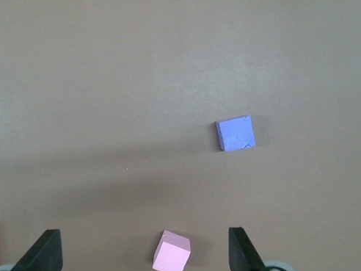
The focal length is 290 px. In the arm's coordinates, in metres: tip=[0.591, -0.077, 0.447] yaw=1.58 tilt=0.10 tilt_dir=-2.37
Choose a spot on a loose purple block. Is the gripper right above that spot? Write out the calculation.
Loose purple block: pixel (236, 133)
Going straight down, the gripper lands at: (172, 146)
Gap right in the picture ≈ 0.127 m
Gap up in the picture ≈ 0.030 m
Picture right, in the arm's axes = (cos(yaw), sin(yaw)) = (cos(1.58), sin(1.58)) = (-0.009, 1.000)
Picture up, in the arm's axes = (-sin(yaw), cos(yaw)) = (-1.000, -0.009)
Move = gap right · picture right + gap up · picture up = 0.127 · (-0.009, 1.000) + 0.030 · (-1.000, -0.009) = (-0.031, 0.127) m
New position = tip + move = (0.591, -0.077) + (-0.031, 0.127) = (0.560, 0.050) m
Length of the move = √((-0.031)² + 0.127²) = 0.131 m
Lined up (within 0.02 m)? 0.131 ≥ 0.02, so no
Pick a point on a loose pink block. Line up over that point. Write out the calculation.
Loose pink block: pixel (172, 253)
Going straight down, the gripper lands at: (172, 146)
Gap right in the picture ≈ 0.000 m
Gap up in the picture ≈ -0.207 m
Picture right, in the arm's axes = (cos(yaw), sin(yaw)) = (cos(1.58), sin(1.58)) = (-0.009, 1.000)
Picture up, in the arm's axes = (-sin(yaw), cos(yaw)) = (-1.000, -0.009)
Move = gap right · picture right + gap up · picture up = 0.000 · (-0.009, 1.000) + (-0.207) · (-1.000, -0.009) = (0.207, 0.002) m
New position = tip + move = (0.591, -0.077) + (0.207, 0.002) = (0.798, -0.075) m
Length of the move = √(0.207² + 0.002²) = 0.207 m
Lined up before moving (within 0.02 m)? 0.207 ≥ 0.02, so no
